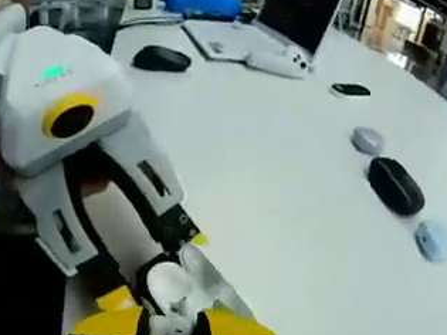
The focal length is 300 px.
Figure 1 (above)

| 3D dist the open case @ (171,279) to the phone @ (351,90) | 22.2 inches |
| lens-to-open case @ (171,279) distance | 5.9 inches |
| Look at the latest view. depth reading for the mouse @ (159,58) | 18.7 inches |
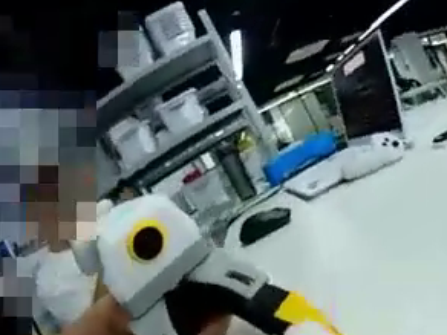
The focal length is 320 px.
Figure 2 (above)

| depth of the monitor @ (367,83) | 27.3 inches |
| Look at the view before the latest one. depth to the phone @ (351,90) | 22.6 inches |
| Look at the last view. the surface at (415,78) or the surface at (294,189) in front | The surface at (294,189) |
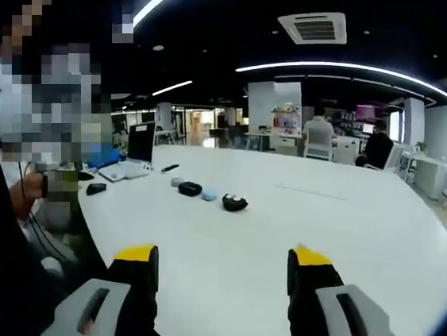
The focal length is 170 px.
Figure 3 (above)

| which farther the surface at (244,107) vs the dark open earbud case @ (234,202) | The surface at (244,107) |
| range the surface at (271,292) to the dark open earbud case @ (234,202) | 10.4 inches |
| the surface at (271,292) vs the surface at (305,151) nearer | The surface at (271,292) |
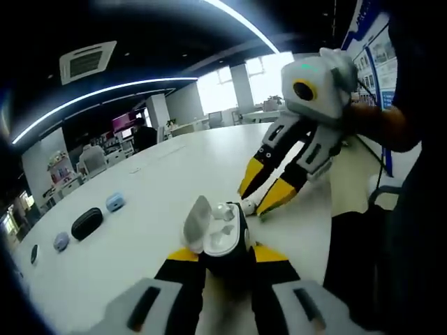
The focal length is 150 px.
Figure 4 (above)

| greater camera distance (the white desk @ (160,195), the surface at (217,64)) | The surface at (217,64) |
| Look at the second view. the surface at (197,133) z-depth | 91.4 inches |
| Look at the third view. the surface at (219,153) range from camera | 47.8 inches |
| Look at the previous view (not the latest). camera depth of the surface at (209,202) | 19.6 inches |
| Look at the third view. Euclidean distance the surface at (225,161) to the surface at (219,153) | 9.0 inches |
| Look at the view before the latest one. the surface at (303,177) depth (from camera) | 26.6 inches |
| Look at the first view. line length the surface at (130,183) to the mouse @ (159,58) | 14.3 inches |
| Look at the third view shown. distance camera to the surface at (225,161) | 39.3 inches |
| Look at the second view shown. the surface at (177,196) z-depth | 92.7 inches |
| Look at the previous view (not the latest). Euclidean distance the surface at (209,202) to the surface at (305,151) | 97.5 inches |
